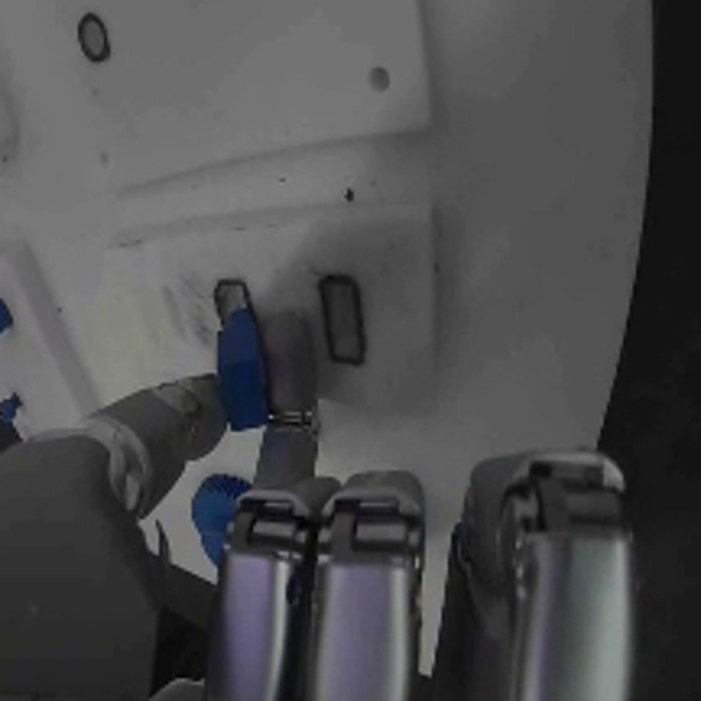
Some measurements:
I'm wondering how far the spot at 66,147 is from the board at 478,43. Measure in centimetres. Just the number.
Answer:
13.8
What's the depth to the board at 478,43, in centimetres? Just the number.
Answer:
9.1
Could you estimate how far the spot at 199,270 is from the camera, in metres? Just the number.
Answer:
0.137
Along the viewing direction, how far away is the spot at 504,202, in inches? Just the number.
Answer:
4.2
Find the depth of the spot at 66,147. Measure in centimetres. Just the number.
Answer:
13.7
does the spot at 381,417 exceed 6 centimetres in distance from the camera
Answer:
yes
